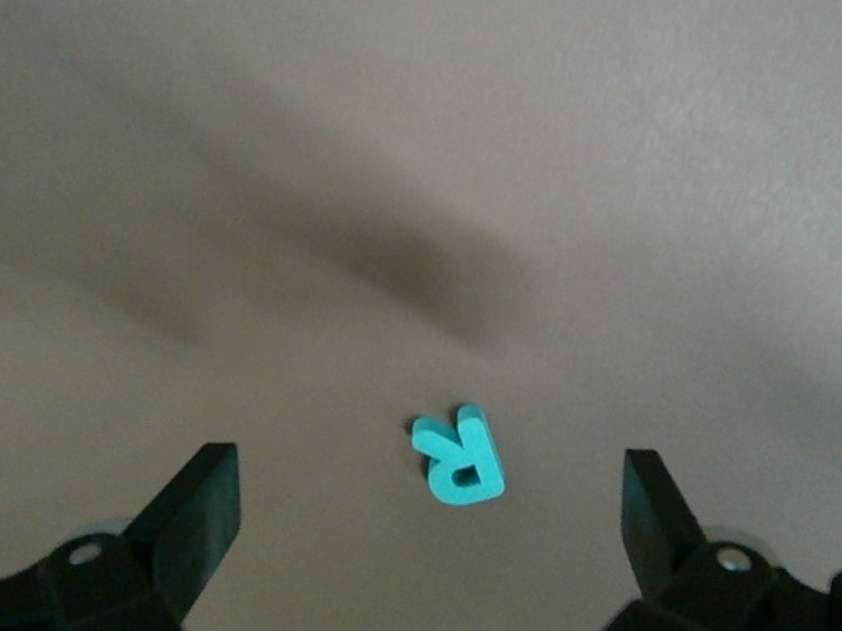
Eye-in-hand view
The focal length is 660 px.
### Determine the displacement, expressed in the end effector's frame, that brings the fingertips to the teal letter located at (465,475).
right: 7 millimetres, then down: 28 millimetres, then forward: 62 millimetres

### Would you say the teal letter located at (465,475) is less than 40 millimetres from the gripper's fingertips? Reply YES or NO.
NO

